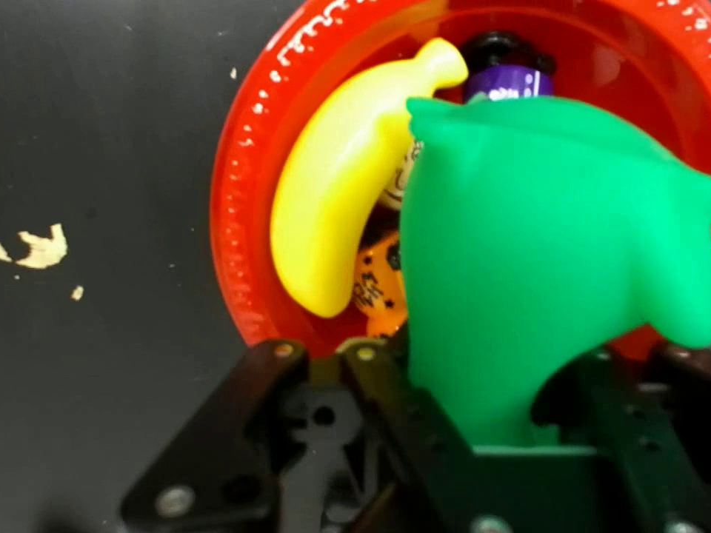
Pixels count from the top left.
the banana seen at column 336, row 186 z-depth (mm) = 162
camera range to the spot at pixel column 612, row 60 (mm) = 173
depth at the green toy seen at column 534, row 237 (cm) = 10
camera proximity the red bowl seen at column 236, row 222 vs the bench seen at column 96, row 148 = red bowl
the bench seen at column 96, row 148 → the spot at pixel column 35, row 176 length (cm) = 3
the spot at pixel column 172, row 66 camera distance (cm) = 20
